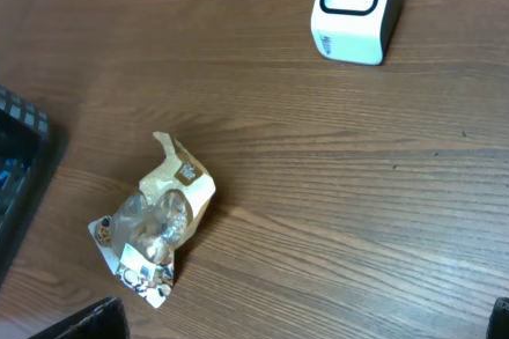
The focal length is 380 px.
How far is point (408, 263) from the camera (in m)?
0.379
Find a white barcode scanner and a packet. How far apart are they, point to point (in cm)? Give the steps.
White barcode scanner: at (359, 0), depth ≈ 42.1 cm
Packet: at (140, 234), depth ≈ 46.9 cm
Difference in the image plane ≈ 38.0 cm
Depth difference = 46.9 - 42.1 = 4.8 cm
Straight-line distance = sqrt(difference in the image plane^2 + depth difference^2) = sqrt(38.0^2 + 4.8^2) = 38.3 cm
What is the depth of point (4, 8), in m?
0.905
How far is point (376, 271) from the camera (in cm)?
38.8
